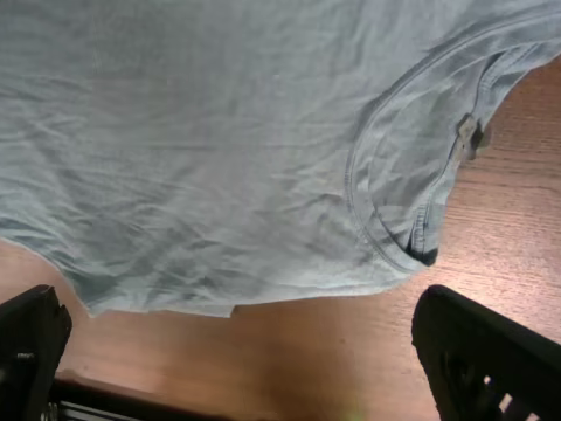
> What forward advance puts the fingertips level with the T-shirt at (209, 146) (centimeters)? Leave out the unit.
22.7
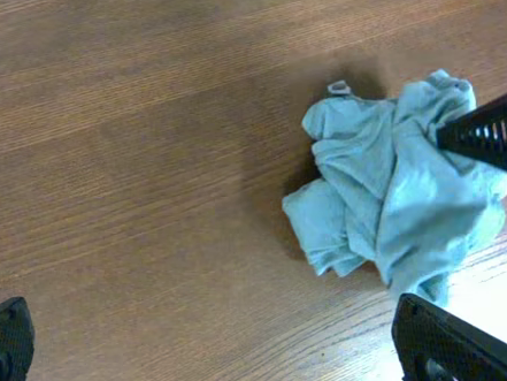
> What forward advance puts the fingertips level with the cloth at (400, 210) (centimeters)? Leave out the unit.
17.1
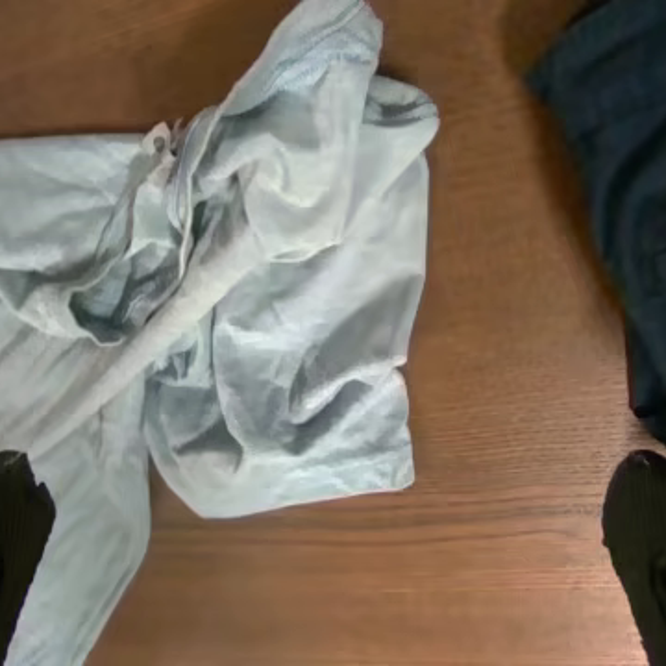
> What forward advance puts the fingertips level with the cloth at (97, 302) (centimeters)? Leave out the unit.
20.5
